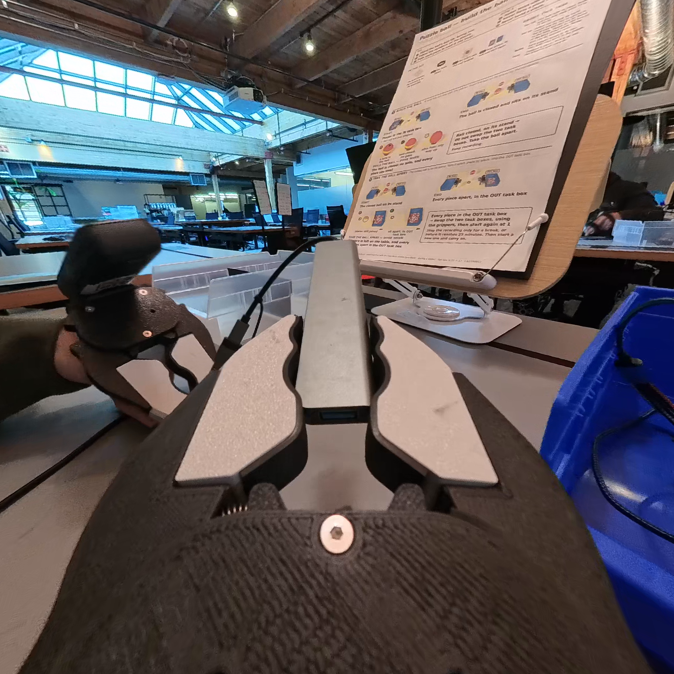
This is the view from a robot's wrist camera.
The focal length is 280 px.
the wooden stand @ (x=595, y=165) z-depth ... 29.7 cm
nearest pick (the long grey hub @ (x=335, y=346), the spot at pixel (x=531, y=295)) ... the long grey hub @ (x=335, y=346)
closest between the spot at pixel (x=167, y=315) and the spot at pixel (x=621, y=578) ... the spot at pixel (x=621, y=578)
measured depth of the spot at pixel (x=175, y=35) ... 363.8 cm
